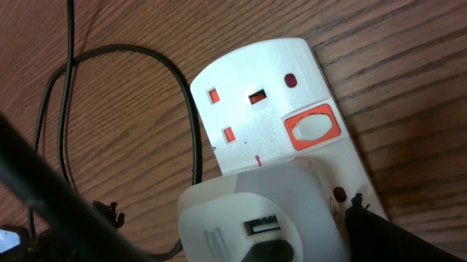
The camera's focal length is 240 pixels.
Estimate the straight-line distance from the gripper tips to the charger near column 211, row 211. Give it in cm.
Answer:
0.9 centimetres
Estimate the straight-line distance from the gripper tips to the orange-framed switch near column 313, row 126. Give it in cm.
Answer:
5.3 centimetres
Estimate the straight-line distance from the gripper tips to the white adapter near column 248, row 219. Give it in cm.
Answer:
1.2 centimetres
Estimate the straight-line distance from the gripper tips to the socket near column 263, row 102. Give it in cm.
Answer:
5.3 centimetres
